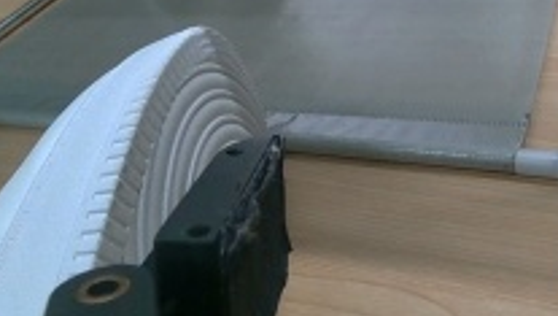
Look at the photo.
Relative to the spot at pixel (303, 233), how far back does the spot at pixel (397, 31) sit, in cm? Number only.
9.0
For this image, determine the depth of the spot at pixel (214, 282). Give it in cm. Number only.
7.1
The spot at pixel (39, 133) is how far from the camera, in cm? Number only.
39.8
